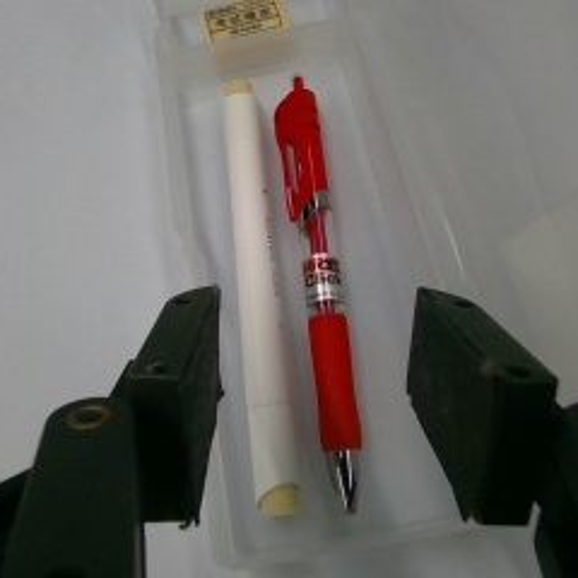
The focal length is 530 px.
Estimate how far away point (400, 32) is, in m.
0.21
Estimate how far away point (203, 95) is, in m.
0.20
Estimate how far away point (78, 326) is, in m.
0.17
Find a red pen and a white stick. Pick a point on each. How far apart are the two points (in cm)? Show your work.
Red pen: at (323, 299), depth ≈ 15.6 cm
White stick: at (258, 299), depth ≈ 16.3 cm
Difference across the image ≈ 1.9 cm
Depth difference = 16.3 - 15.6 = 0.7 cm
Total distance = √(difference across the image² + depth difference²) = √(1.9² + 0.7²) = 2.0 cm
